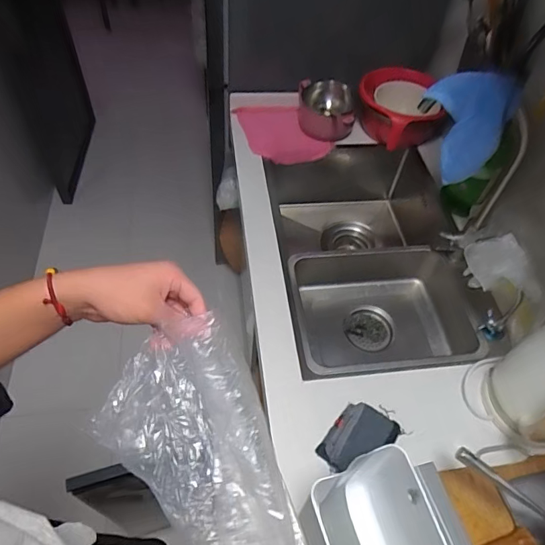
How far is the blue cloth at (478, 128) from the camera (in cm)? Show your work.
Edges: (463, 72), (463, 181)
Actual size ≈ 20.0 cm
Size in the image = 181 - 72 = 109 px
Focal length ≈ 440 px
Distance = focal length * actual size / size in the image = 440 * 20.0 / 109 = 80.7 cm
